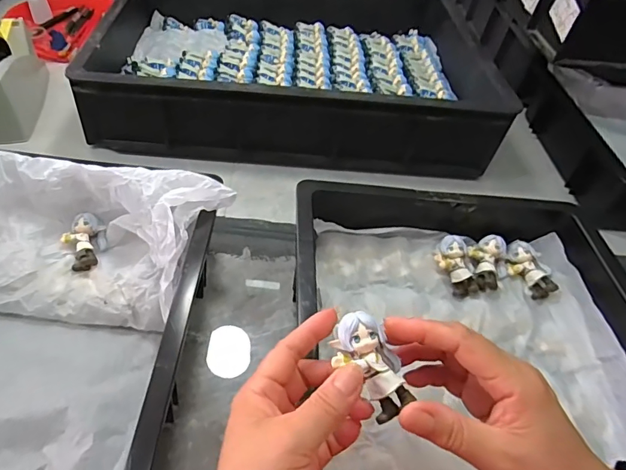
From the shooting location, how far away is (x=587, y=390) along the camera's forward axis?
429 mm

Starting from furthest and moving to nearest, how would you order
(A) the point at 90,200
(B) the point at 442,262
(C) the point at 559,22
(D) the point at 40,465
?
(C) the point at 559,22 → (B) the point at 442,262 → (A) the point at 90,200 → (D) the point at 40,465

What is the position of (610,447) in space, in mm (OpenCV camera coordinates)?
(234, 168, 395)

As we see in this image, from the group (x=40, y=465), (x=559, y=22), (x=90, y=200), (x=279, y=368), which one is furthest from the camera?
(x=559, y=22)

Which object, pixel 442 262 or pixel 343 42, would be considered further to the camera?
pixel 343 42

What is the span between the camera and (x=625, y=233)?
622mm

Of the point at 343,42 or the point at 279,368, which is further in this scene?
the point at 343,42

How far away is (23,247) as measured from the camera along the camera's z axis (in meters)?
0.402

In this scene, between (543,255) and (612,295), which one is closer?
(612,295)

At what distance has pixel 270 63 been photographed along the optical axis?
70.9 cm

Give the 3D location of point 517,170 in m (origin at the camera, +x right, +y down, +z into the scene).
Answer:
(0.299, -0.098, 0.694)

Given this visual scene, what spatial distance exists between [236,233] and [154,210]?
0.145m

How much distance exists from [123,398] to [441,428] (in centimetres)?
24.9

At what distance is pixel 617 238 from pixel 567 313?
204 millimetres

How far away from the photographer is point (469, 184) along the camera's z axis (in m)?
0.672

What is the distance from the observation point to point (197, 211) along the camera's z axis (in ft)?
1.323

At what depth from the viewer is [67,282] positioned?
1.348 feet

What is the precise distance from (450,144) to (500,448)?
452mm

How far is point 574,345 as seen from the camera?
0.458 metres

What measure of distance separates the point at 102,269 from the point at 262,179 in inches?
10.23

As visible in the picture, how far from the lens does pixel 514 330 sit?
1.532 ft

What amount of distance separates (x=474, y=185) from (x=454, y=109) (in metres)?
0.136

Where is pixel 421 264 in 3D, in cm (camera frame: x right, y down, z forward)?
(11.7, 3.1, 51.2)
